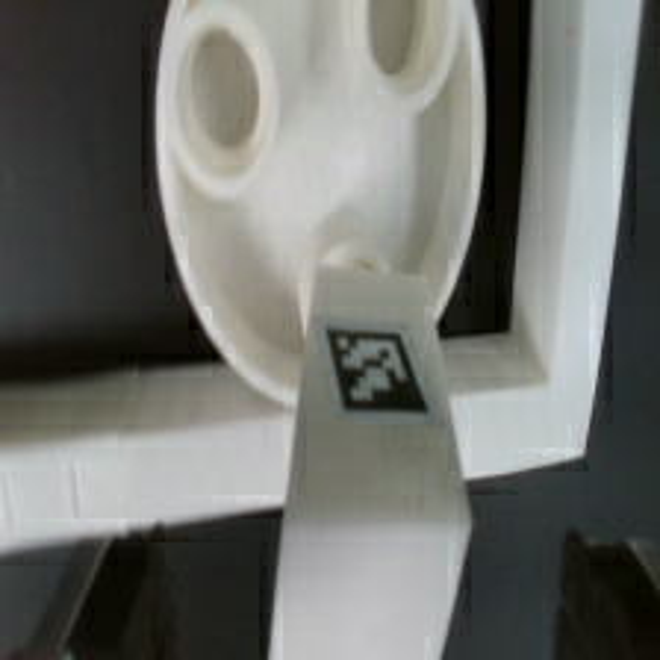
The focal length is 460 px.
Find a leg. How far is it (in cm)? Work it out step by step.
Position in the image: (372, 472)
Edges: (293, 460), (462, 481)
Apparent size = √((462 − 293)² + (481 − 460)²) = 170 px
Real size ≈ 3.3 cm
Distance = focal length × real size ÷ apparent size = 460 × 3.3 ÷ 170 = 8.9 cm
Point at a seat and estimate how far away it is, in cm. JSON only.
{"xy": [296, 134], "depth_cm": 16.2}
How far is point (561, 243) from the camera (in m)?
0.166
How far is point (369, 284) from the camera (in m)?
0.134
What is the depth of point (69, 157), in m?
0.159
